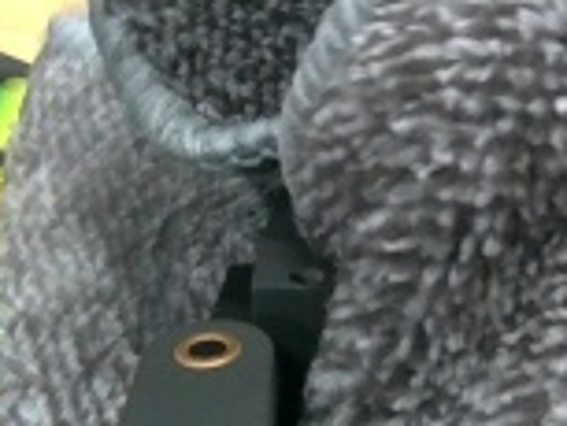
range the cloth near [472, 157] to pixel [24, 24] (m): 0.37
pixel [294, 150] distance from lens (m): 0.08
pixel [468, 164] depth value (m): 0.07
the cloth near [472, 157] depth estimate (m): 0.07
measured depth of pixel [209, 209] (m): 0.10
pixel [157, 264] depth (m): 0.10
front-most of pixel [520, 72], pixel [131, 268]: pixel [520, 72]
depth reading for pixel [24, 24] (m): 0.40
